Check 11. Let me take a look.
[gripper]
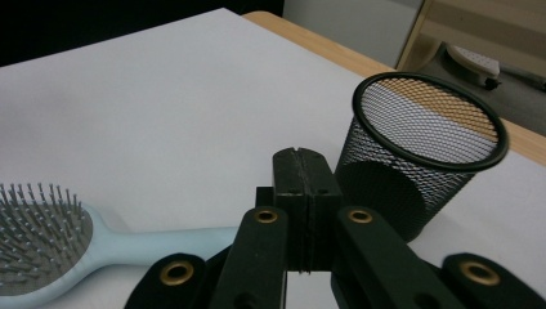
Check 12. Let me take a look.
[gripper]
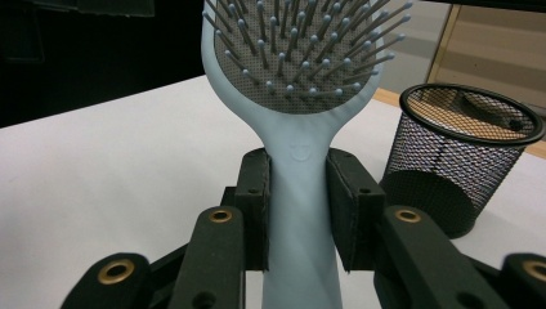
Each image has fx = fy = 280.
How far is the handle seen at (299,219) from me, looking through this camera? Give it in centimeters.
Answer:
Looks like 8.7 cm.
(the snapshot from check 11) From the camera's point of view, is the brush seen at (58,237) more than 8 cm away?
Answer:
yep
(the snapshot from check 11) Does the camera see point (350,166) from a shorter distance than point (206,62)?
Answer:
yep
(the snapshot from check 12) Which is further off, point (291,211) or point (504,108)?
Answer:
Point (504,108) is the farther one.
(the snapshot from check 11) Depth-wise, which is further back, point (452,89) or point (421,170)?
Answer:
Point (452,89) is the farther one.
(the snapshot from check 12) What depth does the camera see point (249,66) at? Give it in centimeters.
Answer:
Around 9.3 cm.
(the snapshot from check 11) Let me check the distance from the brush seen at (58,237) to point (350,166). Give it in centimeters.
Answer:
Looks like 19.1 cm.
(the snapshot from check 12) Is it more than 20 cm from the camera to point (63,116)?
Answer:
yep
